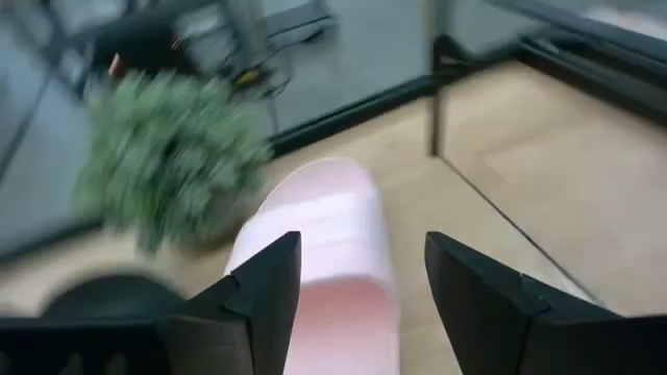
Determine the physical width of the plant. (Unit: cm) Roughly is fine.
=> Approximately 12 cm.
